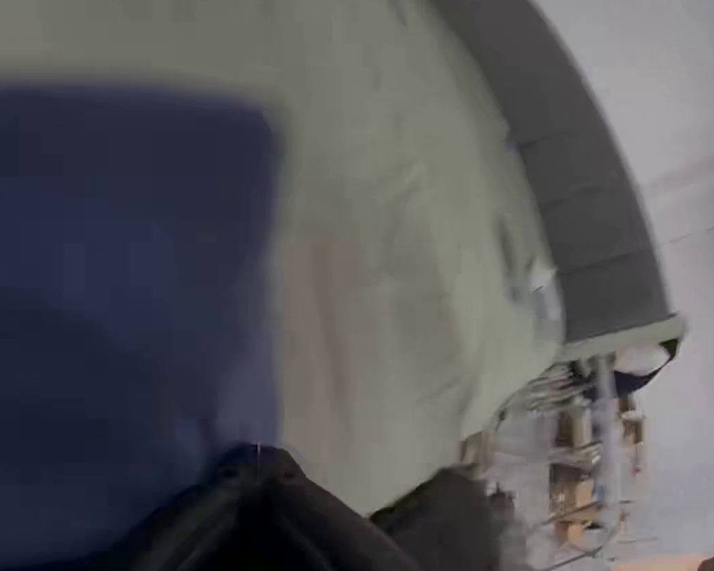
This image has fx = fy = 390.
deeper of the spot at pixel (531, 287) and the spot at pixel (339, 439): The spot at pixel (531, 287)
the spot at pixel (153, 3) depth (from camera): 5.4 inches
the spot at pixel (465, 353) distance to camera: 14.1 inches
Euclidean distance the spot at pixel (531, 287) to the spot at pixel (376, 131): 21.4 inches
